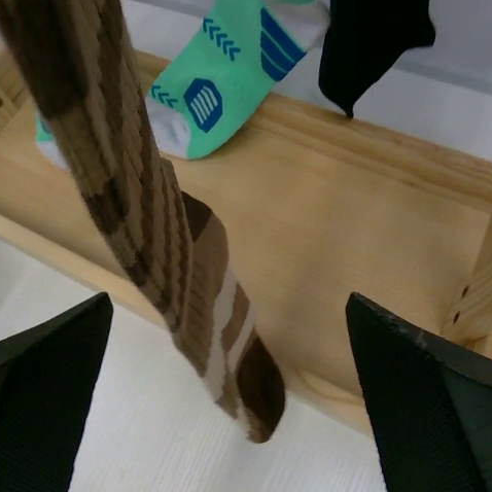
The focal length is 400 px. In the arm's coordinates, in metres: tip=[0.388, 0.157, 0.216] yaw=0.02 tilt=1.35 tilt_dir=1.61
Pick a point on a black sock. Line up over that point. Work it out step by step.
Black sock: at (372, 31)
Where the gripper would land: (252, 385)
Error right in the picture ≈ 0.090 m
Error up in the picture ≈ 0.200 m
Picture right, in the arm's axes = (cos(yaw), sin(yaw)) = (cos(0.02), sin(0.02)) = (1.000, 0.020)
Picture up, in the arm's axes = (-sin(yaw), cos(yaw)) = (-0.020, 1.000)
Move = error right · picture right + error up · picture up = 0.090 · (1.000, 0.020) + 0.200 · (-0.020, 1.000) = (0.086, 0.202) m
New position = tip + move = (0.388, 0.157) + (0.086, 0.202) = (0.474, 0.359) m
Distance to move = √(0.086² + 0.202²) = 0.220 m
Lined up already (within 0.02 m)? 0.220 ≥ 0.02, so no
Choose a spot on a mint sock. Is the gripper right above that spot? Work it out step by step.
Mint sock: at (250, 41)
Where the gripper would land: (252, 385)
Error right in the picture ≈ 0.008 m
Error up in the picture ≈ 0.258 m
Picture right, in the arm's axes = (cos(yaw), sin(yaw)) = (cos(0.02), sin(0.02)) = (1.000, 0.020)
Picture up, in the arm's axes = (-sin(yaw), cos(yaw)) = (-0.020, 1.000)
Move = error right · picture right + error up · picture up = 0.008 · (1.000, 0.020) + 0.258 · (-0.020, 1.000) = (0.003, 0.258) m
New position = tip + move = (0.388, 0.157) + (0.003, 0.258) = (0.391, 0.415) m
Distance to move = √(0.003² + 0.258²) = 0.258 m
Lined up (within 0.02 m)? 0.258 ≥ 0.02, so no
